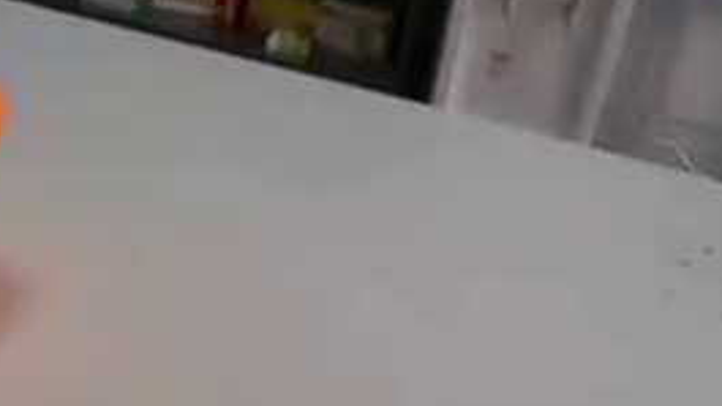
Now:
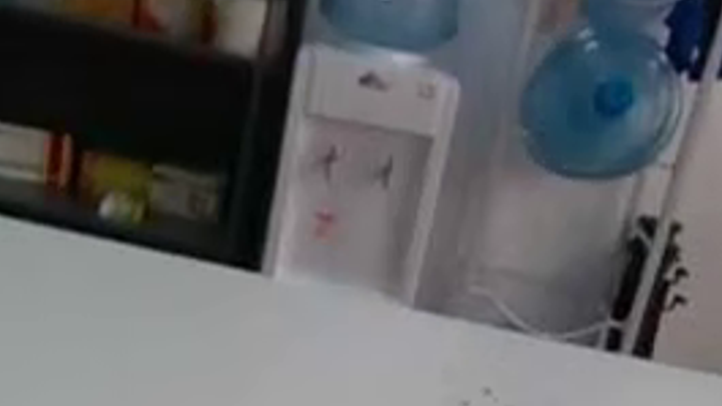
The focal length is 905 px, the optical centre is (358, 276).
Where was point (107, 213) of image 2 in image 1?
[273, 48]
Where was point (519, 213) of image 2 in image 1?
[711, 60]
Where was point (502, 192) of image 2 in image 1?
[696, 35]
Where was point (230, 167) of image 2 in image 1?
[401, 2]
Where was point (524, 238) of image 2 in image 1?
[715, 85]
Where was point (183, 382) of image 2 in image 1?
[378, 224]
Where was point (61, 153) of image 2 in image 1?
out of view
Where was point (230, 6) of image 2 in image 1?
out of view
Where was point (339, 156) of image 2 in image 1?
out of view
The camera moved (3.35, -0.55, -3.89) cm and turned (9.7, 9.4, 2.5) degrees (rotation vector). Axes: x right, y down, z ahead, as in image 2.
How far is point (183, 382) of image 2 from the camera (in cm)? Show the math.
Same point in image 1: (378, 224)
Lens distortion: small
Corrected for the turn = (378, 224) rotated by (-9.7, -9.4, -2.5) degrees = (229, 381)
Disparity in x = 229 − 183 = 46 px
Pixels from centre = 229 − 358 = -129 px
Depth = (focal length × move right − pixels from centre × move ahead) ÷ disparity = (905 × 3.35 − (-129) × (-3.89)) ÷ 46 = (3031.75 − 501.81) ÷ 46 = 2529.94 ÷ 46 = 55.0 cm
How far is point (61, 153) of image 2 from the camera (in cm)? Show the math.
Same point in image 1: out of view, so can't triangulate
Depth by eye ≈ 194.7 cm
